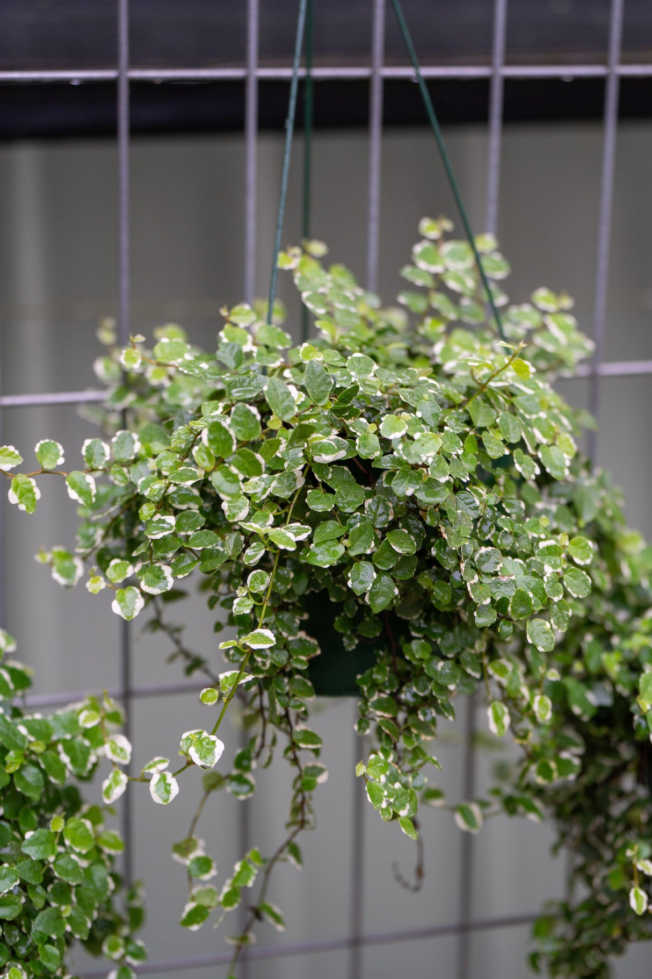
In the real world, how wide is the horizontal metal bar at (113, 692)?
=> 6 mm.
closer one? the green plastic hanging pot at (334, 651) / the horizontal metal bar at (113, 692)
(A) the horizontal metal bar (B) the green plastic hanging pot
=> B
